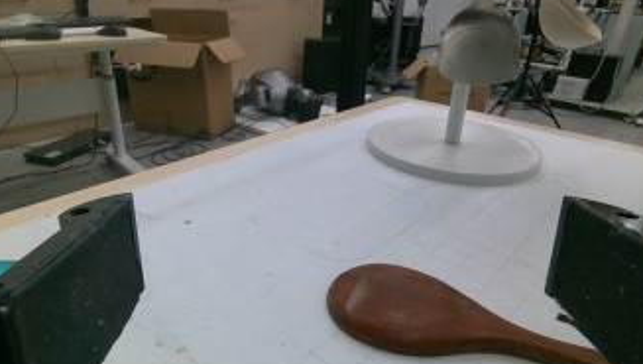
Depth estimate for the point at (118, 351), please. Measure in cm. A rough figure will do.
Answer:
Roughly 23 centimeters from the viewpoint.
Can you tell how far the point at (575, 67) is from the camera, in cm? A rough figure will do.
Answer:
338 centimeters from the camera.
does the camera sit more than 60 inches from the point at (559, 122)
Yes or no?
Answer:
yes
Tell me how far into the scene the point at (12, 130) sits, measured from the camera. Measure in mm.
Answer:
Its depth is about 2125 millimeters.
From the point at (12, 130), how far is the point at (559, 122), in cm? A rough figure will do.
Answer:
It comes to 338 centimeters.
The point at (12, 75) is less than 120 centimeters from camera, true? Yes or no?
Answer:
no
